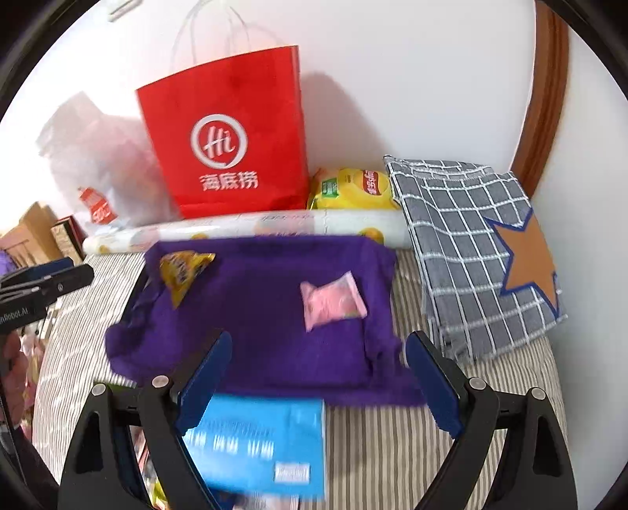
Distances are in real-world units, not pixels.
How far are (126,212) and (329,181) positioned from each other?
36.3cm

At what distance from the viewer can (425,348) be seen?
3.53 inches

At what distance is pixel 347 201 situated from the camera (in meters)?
0.36

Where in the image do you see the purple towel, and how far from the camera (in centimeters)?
(267,314), 28.2 centimeters

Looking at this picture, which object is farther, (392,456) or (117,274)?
(117,274)

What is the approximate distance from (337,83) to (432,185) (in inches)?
8.95

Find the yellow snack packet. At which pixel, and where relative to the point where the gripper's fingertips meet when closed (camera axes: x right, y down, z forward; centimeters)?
(183,271), offset (-17.9, -3.1, 15.2)

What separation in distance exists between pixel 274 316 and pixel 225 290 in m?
0.08

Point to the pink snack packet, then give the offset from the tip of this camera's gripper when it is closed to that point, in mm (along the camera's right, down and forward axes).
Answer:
(334, 300), offset (16, 1, 138)

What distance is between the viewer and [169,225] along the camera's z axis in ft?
1.08

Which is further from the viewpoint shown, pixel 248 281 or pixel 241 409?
pixel 248 281

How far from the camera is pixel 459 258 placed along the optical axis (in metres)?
0.28

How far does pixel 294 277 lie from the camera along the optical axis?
313 millimetres

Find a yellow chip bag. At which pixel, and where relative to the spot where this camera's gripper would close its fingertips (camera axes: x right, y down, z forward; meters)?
(353, 188), offset (0.056, -0.164, 0.248)

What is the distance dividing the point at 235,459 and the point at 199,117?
1.218 ft

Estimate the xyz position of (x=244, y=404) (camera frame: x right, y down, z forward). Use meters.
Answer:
(-0.060, 0.111, 0.167)

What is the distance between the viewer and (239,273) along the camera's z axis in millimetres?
320

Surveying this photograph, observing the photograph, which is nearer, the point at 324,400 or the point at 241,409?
the point at 241,409

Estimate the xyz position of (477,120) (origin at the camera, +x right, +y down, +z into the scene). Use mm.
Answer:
(303, -280, 324)

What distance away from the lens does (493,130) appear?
1.083 feet

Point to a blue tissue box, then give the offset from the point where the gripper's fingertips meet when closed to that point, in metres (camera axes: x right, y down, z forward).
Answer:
(259, 443), offset (-0.046, 0.098, 0.015)

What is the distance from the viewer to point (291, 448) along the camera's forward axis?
0.470ft

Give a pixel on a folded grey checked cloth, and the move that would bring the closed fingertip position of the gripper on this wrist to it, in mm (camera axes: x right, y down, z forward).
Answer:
[471,243], offset (214, -69, 162)
